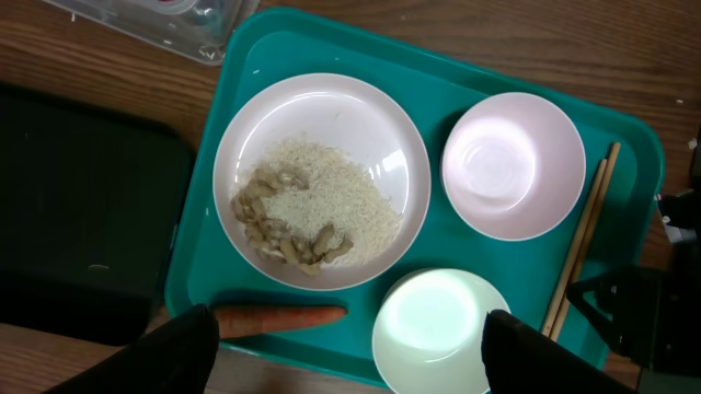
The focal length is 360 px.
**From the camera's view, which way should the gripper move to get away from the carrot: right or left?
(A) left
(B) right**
(B)

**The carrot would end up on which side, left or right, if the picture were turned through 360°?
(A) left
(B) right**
(A)

